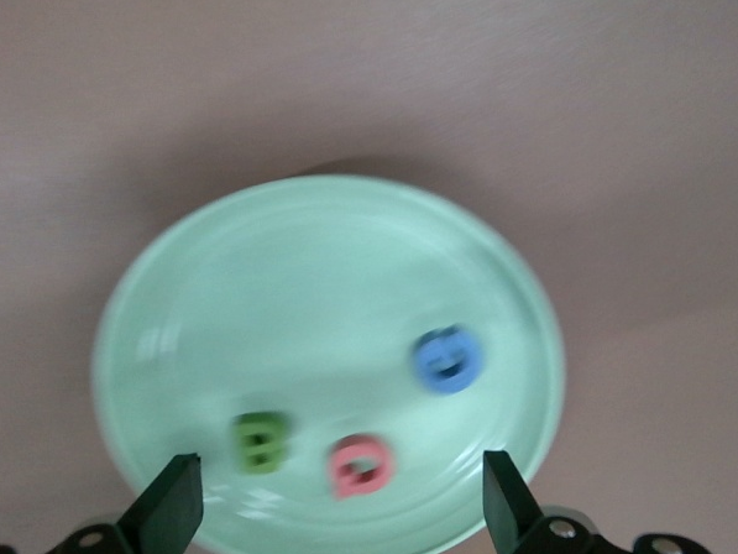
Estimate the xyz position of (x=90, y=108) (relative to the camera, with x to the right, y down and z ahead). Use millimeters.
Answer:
(-111, -67, 191)

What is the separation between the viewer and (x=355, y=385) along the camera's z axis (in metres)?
0.228

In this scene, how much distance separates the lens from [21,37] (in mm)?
183

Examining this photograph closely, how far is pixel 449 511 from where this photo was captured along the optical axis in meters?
0.238

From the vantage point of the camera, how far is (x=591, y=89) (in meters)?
0.191

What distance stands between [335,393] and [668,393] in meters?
0.167

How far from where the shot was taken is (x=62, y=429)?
0.238m

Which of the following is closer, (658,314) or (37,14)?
(37,14)

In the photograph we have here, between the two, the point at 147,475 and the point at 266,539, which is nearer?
the point at 147,475

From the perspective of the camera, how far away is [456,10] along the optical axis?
181mm

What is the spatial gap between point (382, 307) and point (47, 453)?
7.44 inches

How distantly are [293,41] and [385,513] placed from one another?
0.227m

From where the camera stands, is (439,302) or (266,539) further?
(266,539)

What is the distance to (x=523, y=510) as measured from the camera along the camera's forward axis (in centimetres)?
11.3

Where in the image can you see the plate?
(223,297)

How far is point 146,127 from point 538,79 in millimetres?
158

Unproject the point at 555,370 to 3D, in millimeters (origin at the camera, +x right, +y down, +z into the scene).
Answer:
(79, 40, 201)

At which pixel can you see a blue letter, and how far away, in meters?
(446, 360), 0.221 meters

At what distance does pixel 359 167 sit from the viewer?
0.200m
